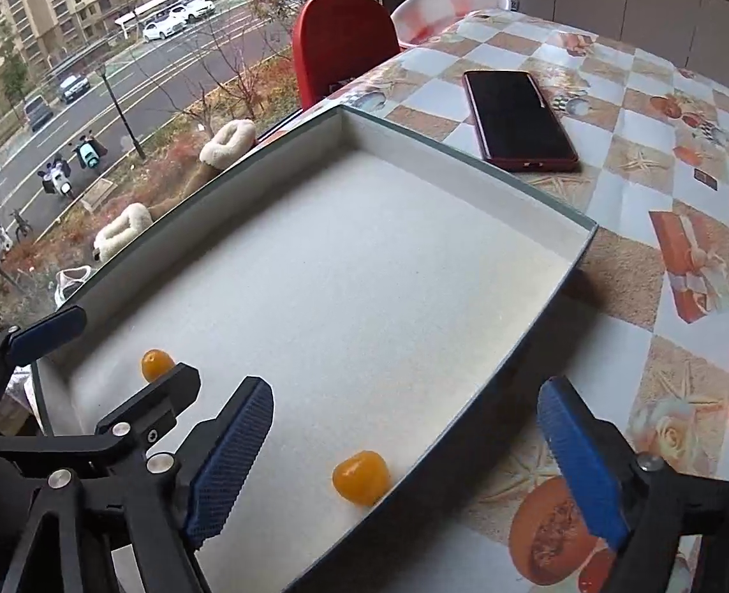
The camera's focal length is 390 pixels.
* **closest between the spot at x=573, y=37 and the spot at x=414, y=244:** the spot at x=414, y=244
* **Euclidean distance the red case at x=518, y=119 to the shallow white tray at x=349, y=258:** 7.6 in
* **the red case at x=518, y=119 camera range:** 11.2 in
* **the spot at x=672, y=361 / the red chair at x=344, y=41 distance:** 37.5 in
